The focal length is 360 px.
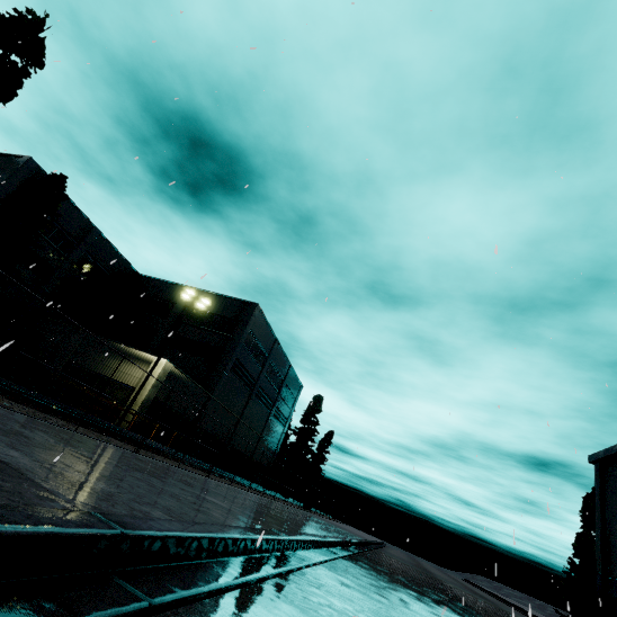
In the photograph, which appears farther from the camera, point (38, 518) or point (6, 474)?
point (6, 474)

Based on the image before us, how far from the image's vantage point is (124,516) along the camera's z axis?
2803mm

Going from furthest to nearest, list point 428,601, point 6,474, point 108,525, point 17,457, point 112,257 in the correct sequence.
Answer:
point 112,257, point 428,601, point 17,457, point 6,474, point 108,525

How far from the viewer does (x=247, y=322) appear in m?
35.7

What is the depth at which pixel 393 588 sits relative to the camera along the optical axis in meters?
8.72

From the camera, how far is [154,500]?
421 cm

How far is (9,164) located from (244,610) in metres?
38.1

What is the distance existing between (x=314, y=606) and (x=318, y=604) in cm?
19

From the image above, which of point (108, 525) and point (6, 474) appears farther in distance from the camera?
point (6, 474)

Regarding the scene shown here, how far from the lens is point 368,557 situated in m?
14.7

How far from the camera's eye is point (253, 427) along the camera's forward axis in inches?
1712

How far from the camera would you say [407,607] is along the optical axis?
6.84m

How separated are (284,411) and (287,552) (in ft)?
156

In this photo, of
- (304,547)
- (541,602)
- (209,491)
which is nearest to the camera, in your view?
(304,547)

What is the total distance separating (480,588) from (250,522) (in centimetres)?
5151

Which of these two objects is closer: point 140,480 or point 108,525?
point 108,525

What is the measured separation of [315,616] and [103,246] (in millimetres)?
40509

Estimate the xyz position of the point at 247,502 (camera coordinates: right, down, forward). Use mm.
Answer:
(-1745, 5453, 10362)

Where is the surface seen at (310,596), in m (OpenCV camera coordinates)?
(0.01, 3.40, 4.42)

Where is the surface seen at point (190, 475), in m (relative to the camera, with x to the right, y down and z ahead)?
(-3.56, 5.03, 11.02)

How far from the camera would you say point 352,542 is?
15.5 metres

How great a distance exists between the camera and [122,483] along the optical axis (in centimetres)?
434

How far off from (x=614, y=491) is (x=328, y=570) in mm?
43027
